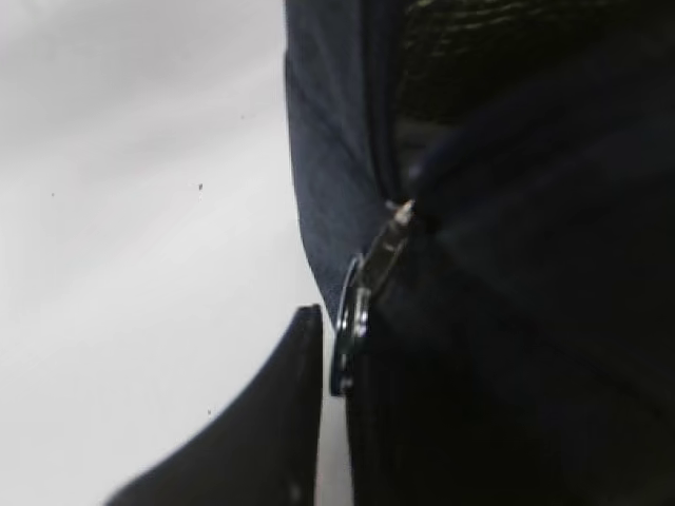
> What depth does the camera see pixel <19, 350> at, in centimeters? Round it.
Approximately 17 cm.
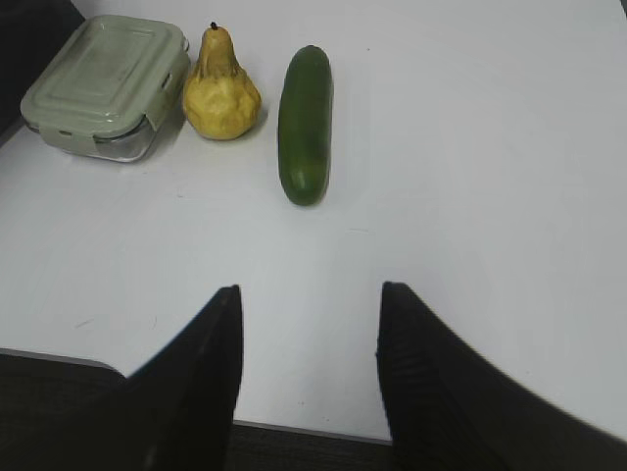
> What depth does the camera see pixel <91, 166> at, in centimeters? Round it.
Approximately 43 cm.
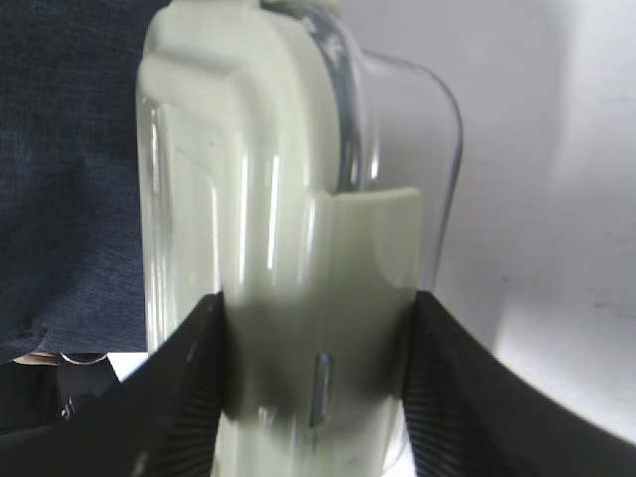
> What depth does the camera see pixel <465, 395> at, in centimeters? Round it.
Approximately 7 cm.
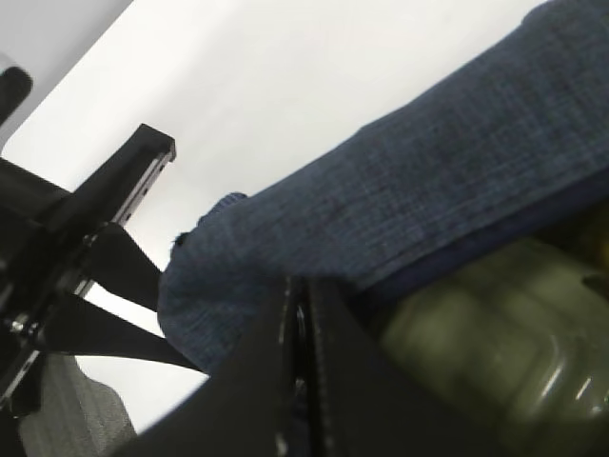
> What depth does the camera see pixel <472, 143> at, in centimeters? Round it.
Approximately 11 cm.
